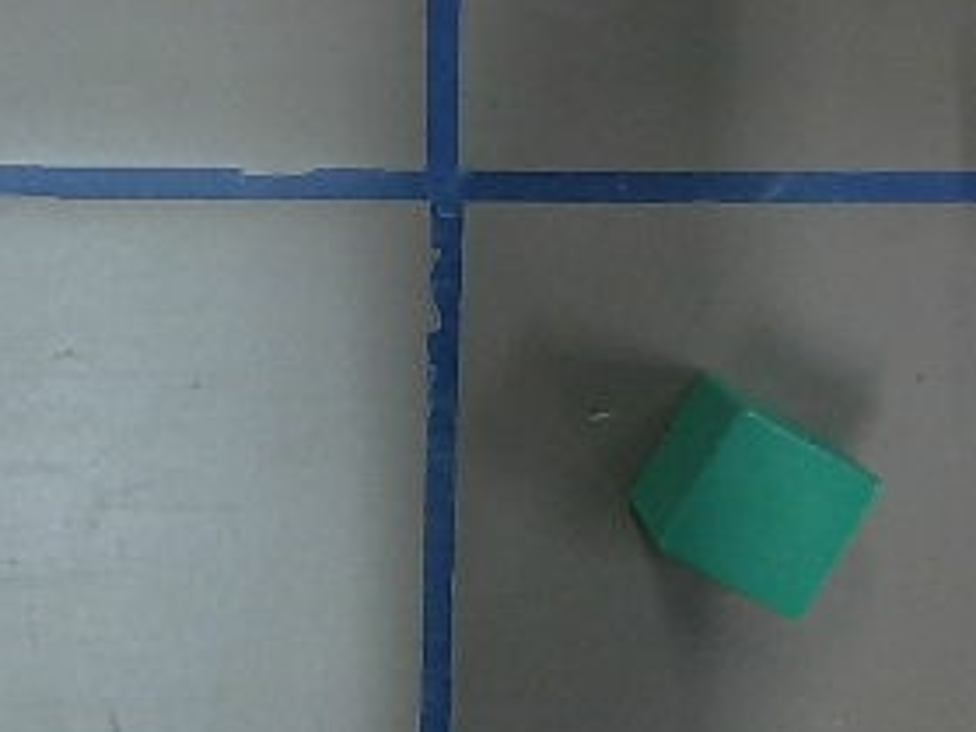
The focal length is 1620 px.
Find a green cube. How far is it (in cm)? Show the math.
Location: (743, 495)
Edges: (660, 449), (841, 555)
Size in pixels = √((841 - 660)² + (555 - 449)²) = 210 px
Physical size ≈ 6.2 cm
Distance from the camera = focal length · physical size / size in pixels = 1620 · 6.2 / 210 = 47.8 cm
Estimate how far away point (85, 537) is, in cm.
52.3
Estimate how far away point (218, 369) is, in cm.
51.4
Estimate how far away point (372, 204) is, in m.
0.505
